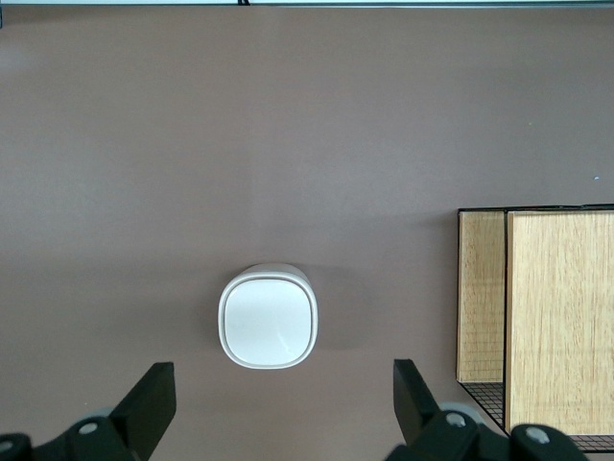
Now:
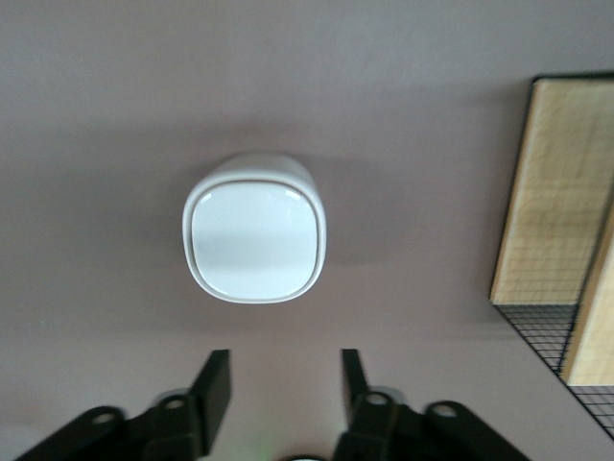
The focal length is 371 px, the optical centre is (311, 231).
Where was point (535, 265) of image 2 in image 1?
[486, 347]
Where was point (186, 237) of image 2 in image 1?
[220, 318]
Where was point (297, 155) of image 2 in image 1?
[298, 264]
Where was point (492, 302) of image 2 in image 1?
[458, 380]
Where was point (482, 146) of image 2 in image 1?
[430, 256]
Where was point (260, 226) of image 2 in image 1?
[272, 309]
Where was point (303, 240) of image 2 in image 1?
[301, 319]
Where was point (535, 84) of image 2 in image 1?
[459, 214]
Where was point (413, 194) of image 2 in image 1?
[385, 292]
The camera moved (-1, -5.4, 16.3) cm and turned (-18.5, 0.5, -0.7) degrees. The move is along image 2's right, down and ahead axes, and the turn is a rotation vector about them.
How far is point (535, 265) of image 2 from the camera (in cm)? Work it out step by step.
Match in image 1: (486, 347)
Lens distortion: small
With the camera's turn undone = (486, 347) rotated by (18.5, -0.5, 0.7) degrees = (473, 225)
Shift in x = 473 − 535 = -62 px
Pixels from centre = 473 − 311 = 162 px
Depth = (focal length × move right − pixels from centre × move ahead) ÷ shift = (371 × (-1) − 162 × 16.3) ÷ (-62) = (-371 − 2640.6) ÷ (-62) = -3011.6 ÷ (-62) = 48.6 cm
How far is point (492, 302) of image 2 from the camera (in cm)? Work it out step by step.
Match in image 1: (458, 380)
Lens distortion: small
With the camera's turn undone = (458, 380) rotated by (18.5, -0.5, 0.7) degrees = (443, 254)
Shift in x = 443 − 492 = -49 px
Pixels from centre = 443 − 311 = 132 px
Depth = (focal length × move right − pixels from centre × move ahead) ÷ shift = (371 × (-1) − 132 × 16.3) ÷ (-49) = (-371 − 2151.6) ÷ (-49) = -2522.6 ÷ (-49) = 51.5 cm
